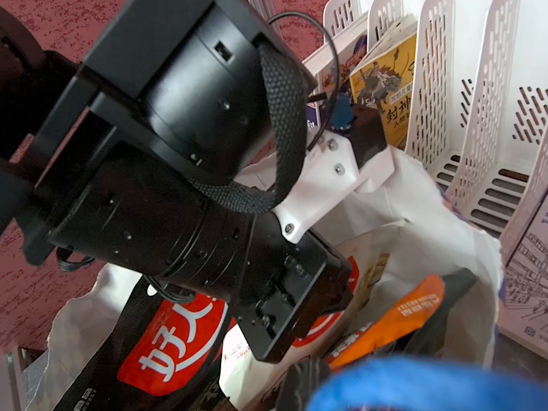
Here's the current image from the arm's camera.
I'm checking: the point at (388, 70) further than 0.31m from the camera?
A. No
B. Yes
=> B
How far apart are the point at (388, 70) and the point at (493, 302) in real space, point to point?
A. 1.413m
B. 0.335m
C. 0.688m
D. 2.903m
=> B
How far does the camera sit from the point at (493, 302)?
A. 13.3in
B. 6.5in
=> B
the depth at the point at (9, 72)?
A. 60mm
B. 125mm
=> B
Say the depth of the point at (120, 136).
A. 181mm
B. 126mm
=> B
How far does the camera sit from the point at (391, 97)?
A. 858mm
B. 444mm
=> B
